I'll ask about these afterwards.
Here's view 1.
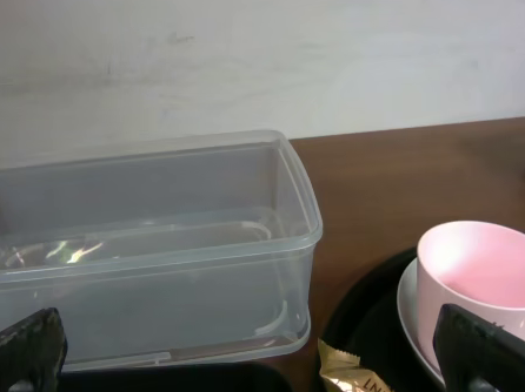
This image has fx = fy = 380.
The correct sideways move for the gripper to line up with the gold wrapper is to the right.
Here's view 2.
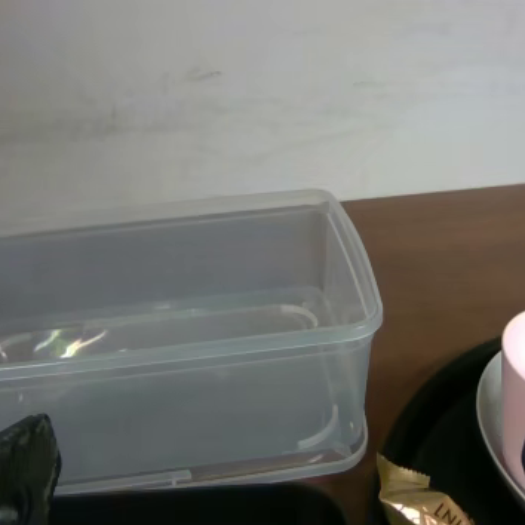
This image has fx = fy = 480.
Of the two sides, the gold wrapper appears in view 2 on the right.
